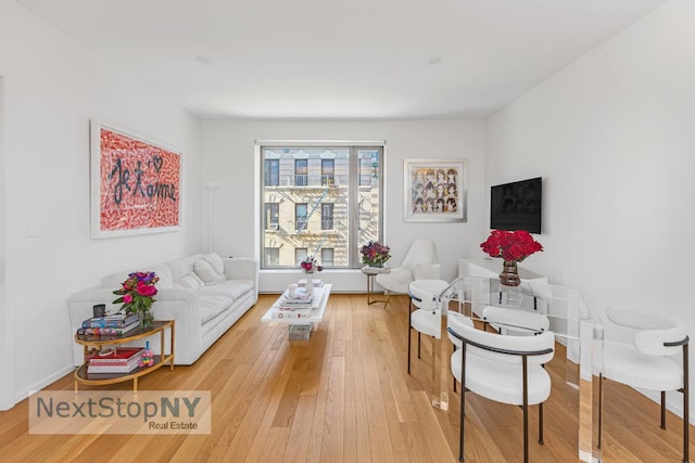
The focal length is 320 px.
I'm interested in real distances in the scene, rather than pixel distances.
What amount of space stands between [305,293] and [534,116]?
11.1 feet

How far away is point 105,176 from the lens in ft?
10.3

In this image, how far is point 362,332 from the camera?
372 cm

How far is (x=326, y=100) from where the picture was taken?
4.22 m

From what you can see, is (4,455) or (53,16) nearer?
(4,455)

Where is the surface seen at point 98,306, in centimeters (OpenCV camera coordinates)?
(-196, 59, 256)

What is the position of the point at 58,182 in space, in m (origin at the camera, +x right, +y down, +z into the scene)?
(-2.37, -0.40, 2.65)

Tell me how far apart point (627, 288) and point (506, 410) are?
1.40 meters

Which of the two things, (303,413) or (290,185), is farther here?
(290,185)

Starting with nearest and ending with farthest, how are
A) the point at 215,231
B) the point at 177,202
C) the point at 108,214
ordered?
the point at 108,214 → the point at 177,202 → the point at 215,231

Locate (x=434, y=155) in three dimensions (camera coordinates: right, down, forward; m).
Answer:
(1.43, -1.24, 5.30)

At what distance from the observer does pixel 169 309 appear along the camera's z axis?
9.29 feet

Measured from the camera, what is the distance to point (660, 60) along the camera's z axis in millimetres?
2312

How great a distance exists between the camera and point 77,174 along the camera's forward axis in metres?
2.86

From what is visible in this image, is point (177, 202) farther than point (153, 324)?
Yes

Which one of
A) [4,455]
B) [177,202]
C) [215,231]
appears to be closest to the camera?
[4,455]

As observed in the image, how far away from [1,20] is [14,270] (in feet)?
5.64

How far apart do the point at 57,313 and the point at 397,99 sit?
164 inches

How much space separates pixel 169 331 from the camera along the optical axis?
9.50ft

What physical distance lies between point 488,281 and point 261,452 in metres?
2.10

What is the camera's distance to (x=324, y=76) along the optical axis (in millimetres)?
3502

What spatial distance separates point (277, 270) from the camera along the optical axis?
5.53 metres

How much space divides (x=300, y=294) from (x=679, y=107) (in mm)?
3392
